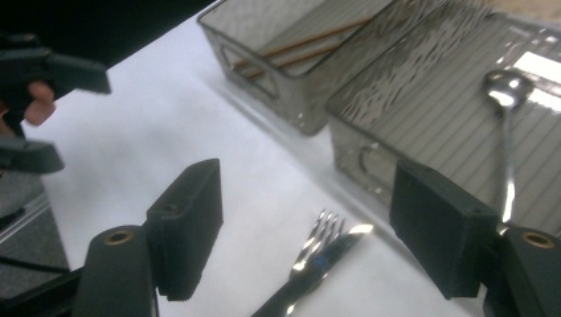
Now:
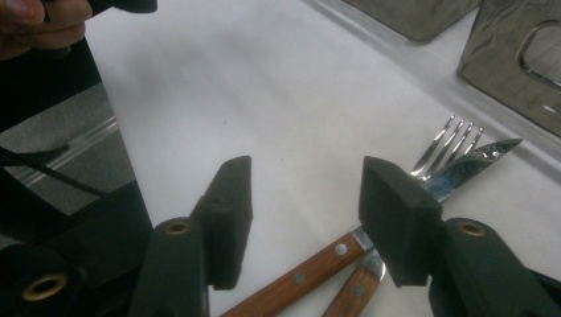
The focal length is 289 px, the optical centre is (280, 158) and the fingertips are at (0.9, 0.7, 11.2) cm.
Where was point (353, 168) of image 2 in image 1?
[257, 256]
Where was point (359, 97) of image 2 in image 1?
[261, 188]
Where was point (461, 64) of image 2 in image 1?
[335, 156]
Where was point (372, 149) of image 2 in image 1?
[270, 238]
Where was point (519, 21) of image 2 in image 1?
[350, 139]
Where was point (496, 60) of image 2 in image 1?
[351, 161]
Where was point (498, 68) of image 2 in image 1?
[354, 166]
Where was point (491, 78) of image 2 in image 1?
[354, 172]
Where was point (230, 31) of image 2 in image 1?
[157, 125]
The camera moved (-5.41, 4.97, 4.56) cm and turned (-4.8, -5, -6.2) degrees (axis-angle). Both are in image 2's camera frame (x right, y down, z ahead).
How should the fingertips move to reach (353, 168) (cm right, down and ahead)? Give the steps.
Match in image 1: (257, 256)
Lens distortion: small
With the camera's turn undone = (257, 256) rotated by (4.8, 5, 6.2) degrees = (274, 228)
Disparity in x = 274 - 353 = -79 px
Pixels from centre = 274 - 280 = -6 px
Depth = (focal length × move right - pixels from centre × move ahead) / disparity = (289 × (-5.41) - (-6) × 4.56) / (-79) = (-1563.49 - (-27.36)) / (-79) = -1536.13 / (-79) = 19.4 cm
Right of the camera = (x - centre x) × depth / focal length = (353 - 280) × 19.4 / 289 = 4.9 cm
Down from the camera = (y - centre y) × depth / focal length = (168 - 158) × 19.4 / 289 = 0.7 cm
From the fingertips = (right, down, depth) - fingertips = (4.9, 0.7, 19.4) - (0.9, 0.7, 11.2) = (4.0, 0.0, 8.2) cm
Between the fingers? no
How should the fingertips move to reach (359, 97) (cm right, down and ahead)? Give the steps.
Match in image 1: (261, 188)
Lens distortion: small
With the camera's turn undone = (261, 188) rotated by (4.8, 5, 6.2) degrees = (284, 163)
Disparity in x = 284 - 359 = -75 px
Pixels from centre = 284 - 280 = 4 px
Depth = (focal length × move right - pixels from centre × move ahead) / disparity = (289 × (-5.41) - 4 × 4.56) / (-75) = (-1563.49 - 18.24) / (-75) = -1581.73 / (-75) = 21.1 cm
Right of the camera = (x - centre x) × depth / focal length = (359 - 280) × 21.1 / 289 = 5.8 cm
Down from the camera = (y - centre y) × depth / focal length = (97 - 158) × 21.1 / 289 = -4.5 cm
From the fingertips = (right, down, depth) - fingertips = (5.8, -4.5, 21.1) - (0.9, 0.7, 11.2) = (4.9, -5.2, 9.9) cm
Between the fingers? no
